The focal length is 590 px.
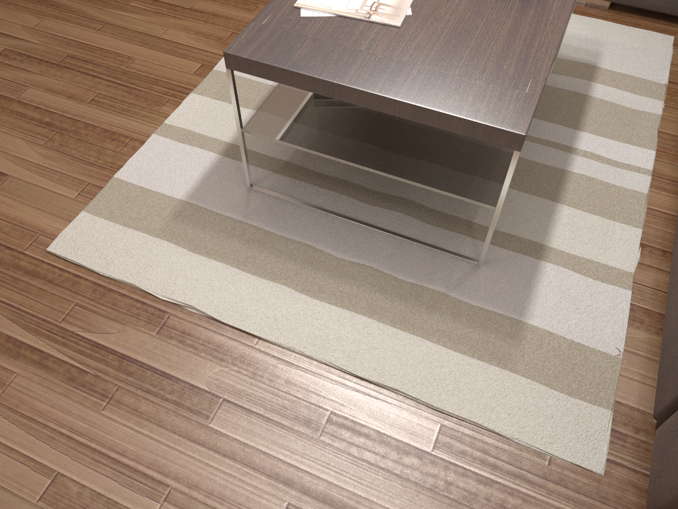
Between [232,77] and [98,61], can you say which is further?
[98,61]

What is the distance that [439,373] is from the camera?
5.43 feet

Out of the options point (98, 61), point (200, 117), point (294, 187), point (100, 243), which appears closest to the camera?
point (100, 243)

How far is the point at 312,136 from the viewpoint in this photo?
186cm

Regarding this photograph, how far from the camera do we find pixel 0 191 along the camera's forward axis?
208 cm

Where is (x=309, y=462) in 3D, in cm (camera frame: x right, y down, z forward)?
(-8, 54, 152)

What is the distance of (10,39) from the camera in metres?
2.64

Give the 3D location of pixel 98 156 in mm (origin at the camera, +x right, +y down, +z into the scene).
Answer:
(-895, -364, 2189)

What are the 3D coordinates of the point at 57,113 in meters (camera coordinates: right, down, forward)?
(-1.12, -0.56, 2.34)

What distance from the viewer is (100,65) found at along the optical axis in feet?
8.27

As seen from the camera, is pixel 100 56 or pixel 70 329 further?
pixel 100 56

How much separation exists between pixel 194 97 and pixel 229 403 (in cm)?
133

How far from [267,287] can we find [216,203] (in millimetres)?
398

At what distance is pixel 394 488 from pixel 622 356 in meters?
0.77

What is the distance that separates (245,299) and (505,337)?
786 millimetres

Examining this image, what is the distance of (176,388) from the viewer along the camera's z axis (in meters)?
1.64

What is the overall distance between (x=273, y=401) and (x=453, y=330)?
56 cm

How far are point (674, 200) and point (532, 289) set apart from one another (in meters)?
0.69

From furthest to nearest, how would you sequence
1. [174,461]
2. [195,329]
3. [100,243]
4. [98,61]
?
[98,61], [100,243], [195,329], [174,461]

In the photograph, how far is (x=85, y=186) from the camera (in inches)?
82.6

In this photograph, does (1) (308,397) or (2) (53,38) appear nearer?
(1) (308,397)

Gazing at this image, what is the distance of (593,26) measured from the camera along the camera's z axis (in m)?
2.70

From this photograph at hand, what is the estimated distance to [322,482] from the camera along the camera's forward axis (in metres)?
1.49
